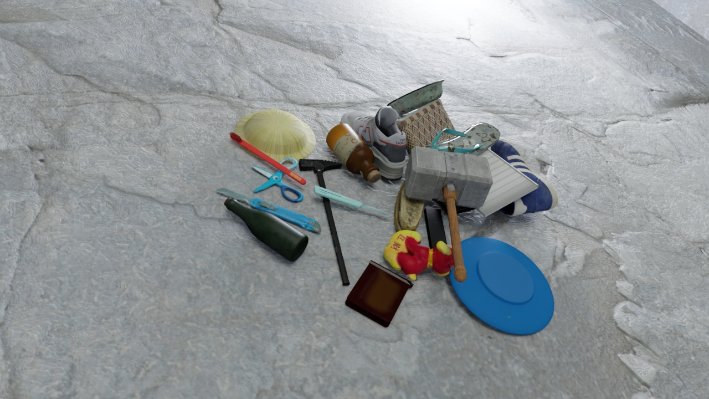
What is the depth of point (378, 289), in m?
0.90
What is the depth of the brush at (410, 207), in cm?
107.9
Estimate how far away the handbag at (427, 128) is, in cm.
123.3
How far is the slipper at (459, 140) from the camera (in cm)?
115.6
